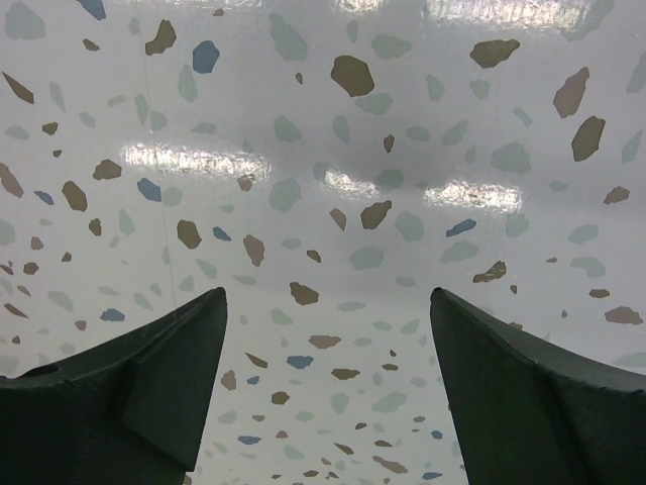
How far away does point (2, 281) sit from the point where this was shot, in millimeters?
Close to 274 millimeters.
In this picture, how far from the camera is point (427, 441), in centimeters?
29.5 centimeters.
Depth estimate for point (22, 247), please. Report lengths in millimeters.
Approximately 257 millimeters.
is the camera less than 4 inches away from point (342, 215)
No.
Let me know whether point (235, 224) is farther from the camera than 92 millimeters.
Yes.
